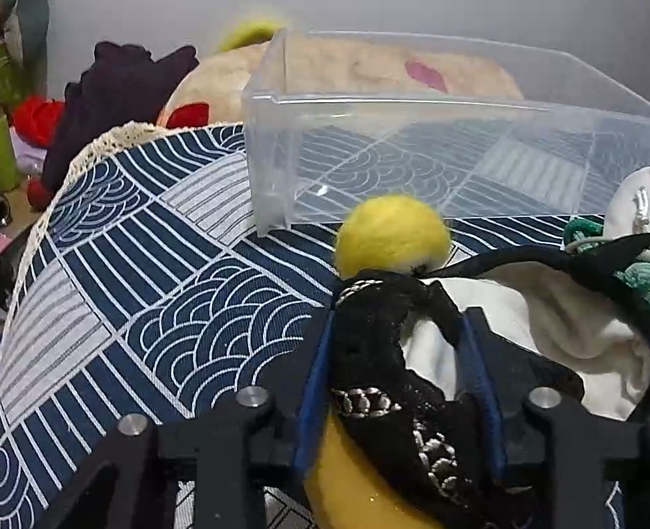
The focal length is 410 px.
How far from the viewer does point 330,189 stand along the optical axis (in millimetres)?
201

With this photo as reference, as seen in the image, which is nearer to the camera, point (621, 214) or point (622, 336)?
point (622, 336)

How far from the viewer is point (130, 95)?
0.599 meters

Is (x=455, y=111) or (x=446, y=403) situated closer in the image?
(x=446, y=403)

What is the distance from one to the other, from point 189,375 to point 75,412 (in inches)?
2.22

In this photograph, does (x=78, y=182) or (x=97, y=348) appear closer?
(x=97, y=348)

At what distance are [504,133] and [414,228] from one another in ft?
0.245

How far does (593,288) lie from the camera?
0.384ft

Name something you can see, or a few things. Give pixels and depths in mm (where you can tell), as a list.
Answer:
- cream cloth (540,320): 129 mm
- fuzzy yellow ball (392,240): 150 mm
- yellow sponge (380,527): 71 mm
- clear plastic bin (454,139)

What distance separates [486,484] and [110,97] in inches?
28.44

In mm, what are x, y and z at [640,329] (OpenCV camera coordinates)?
(101, 25, 104)

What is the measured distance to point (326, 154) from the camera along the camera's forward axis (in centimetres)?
18.6

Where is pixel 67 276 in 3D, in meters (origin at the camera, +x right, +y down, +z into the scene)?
(-0.143, 0.011, 0.193)

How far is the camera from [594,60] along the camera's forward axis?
147.3 centimetres

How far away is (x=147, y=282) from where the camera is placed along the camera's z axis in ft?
0.635

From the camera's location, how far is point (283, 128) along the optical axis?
0.573ft

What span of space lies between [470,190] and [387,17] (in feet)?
4.761

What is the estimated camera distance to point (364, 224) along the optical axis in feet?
0.511
